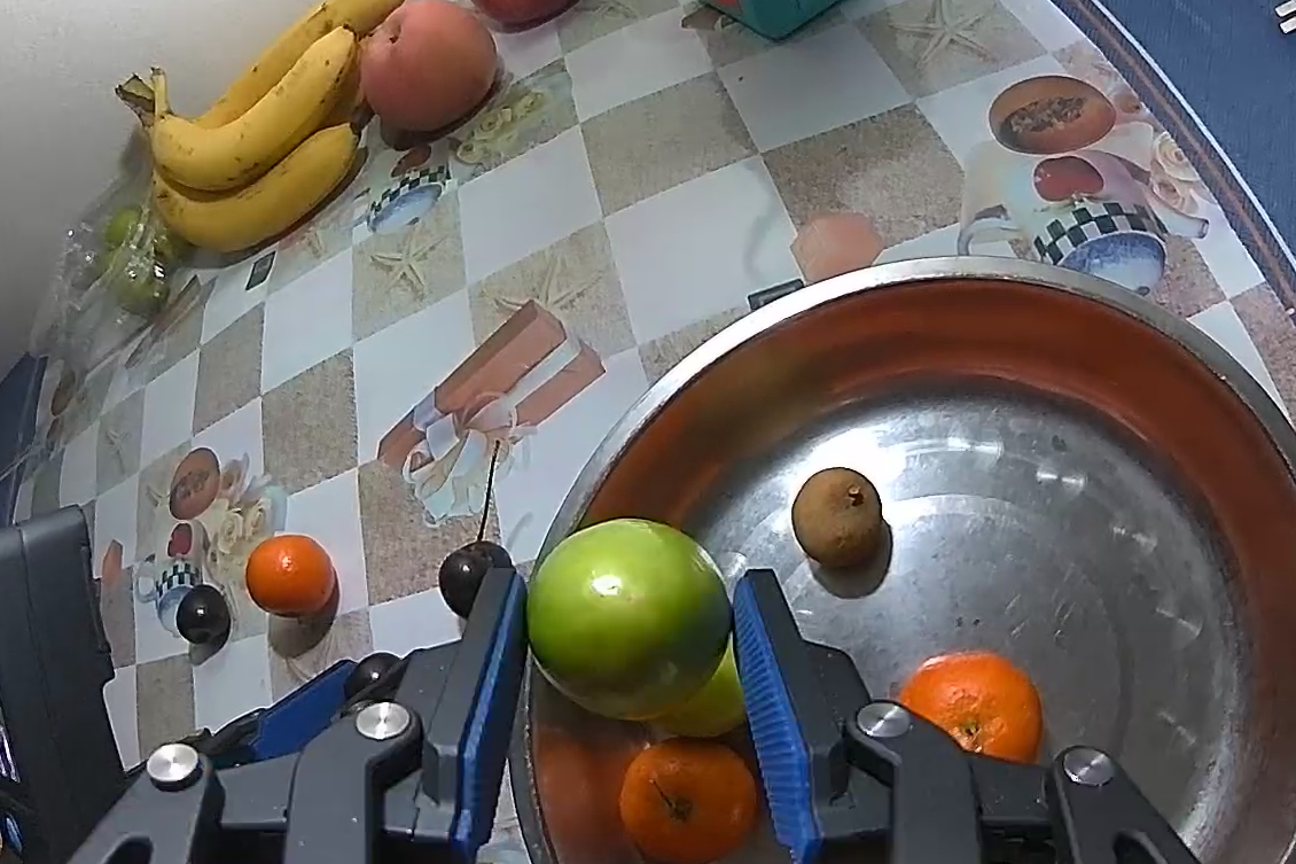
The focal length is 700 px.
- Taking the green apple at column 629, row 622 as the fixed target, in which direction, right or left, must the brown kiwi travel within the frame?
- left
- Is the green apple narrow enough to fit between gripper fingers opened all the way to 1.5 centimeters?
- nope
- With respect to the camera, is the brown kiwi moved farther or closer when it's brought to the green apple?
- closer
